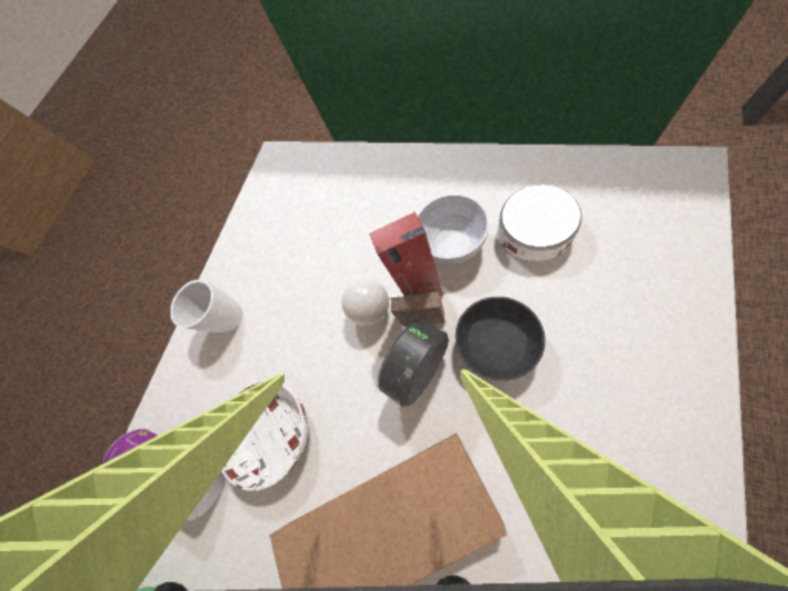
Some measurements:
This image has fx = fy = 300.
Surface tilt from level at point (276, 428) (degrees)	0 deg
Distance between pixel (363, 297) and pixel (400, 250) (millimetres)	102 millimetres
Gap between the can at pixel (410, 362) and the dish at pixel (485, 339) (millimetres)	7 millimetres
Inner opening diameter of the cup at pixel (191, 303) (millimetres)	57 millimetres
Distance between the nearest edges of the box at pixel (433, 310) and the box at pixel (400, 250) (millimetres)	5 millimetres
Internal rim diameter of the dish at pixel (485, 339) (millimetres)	82 millimetres
